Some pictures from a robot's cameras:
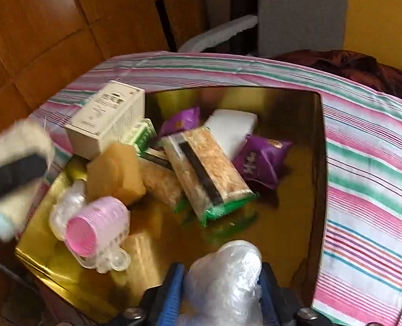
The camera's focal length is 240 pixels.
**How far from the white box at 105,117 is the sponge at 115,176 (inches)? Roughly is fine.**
3 inches or so.

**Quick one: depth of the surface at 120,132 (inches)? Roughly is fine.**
It's roughly 11 inches from the lens.

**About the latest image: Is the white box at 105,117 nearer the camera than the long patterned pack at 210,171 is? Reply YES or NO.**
NO

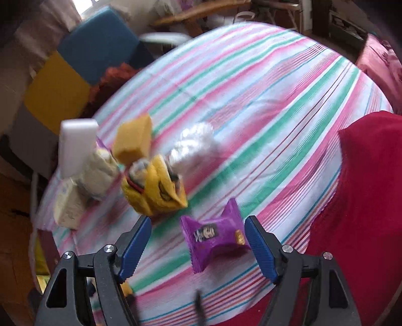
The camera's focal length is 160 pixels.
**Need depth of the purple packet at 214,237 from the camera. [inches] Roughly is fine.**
Estimated at 5 inches.

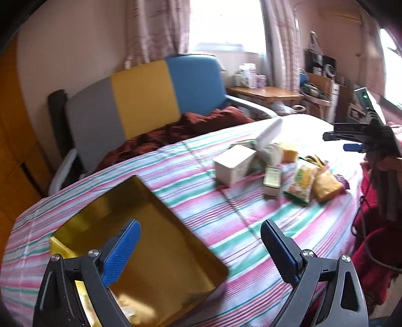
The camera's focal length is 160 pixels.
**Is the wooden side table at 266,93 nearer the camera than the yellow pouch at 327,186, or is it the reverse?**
The closer one is the yellow pouch.

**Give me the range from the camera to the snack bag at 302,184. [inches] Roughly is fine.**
Roughly 11 inches.

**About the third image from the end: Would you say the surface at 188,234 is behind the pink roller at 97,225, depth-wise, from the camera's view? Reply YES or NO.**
YES

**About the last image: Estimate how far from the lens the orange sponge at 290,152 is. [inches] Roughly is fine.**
Close to 14 inches.

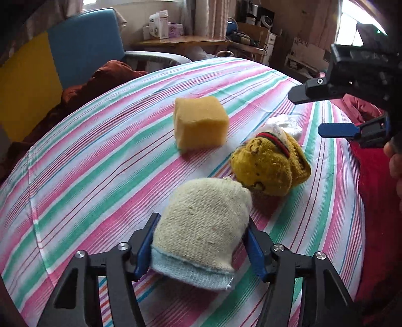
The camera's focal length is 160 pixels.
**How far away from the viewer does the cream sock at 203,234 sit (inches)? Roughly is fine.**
Its depth is about 3 inches.

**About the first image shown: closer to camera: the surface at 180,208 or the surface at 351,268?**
The surface at 351,268, it seems.

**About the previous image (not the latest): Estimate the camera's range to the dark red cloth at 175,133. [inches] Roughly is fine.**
It's 31 inches away.

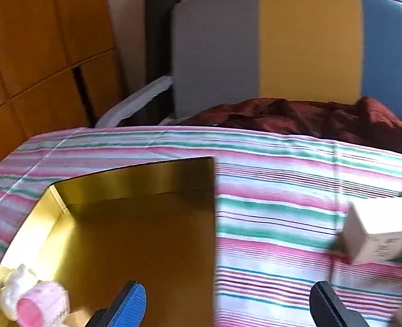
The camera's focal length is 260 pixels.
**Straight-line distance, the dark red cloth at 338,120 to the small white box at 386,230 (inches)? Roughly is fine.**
The distance is about 23 inches.

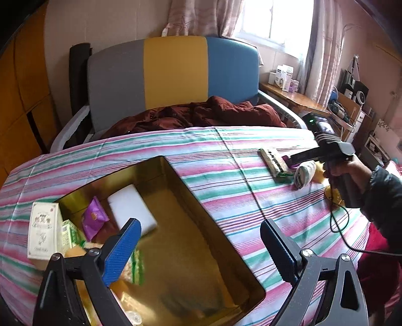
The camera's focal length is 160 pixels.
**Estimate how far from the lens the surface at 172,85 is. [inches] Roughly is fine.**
The depth is 31 inches.

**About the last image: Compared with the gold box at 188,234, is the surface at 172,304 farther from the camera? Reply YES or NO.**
NO

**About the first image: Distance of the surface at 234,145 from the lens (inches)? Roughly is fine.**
10 inches, roughly.

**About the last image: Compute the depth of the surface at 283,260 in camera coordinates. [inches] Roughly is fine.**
3 inches from the camera.

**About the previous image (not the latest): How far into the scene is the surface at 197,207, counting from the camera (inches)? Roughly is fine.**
That's 13 inches.

